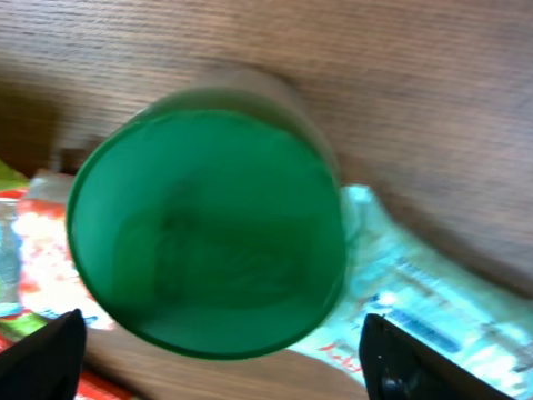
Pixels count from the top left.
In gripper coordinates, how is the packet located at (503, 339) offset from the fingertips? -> right: 11.2 cm, down: 3.9 cm and forward: 3.5 cm
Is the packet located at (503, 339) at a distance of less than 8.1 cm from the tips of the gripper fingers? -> no
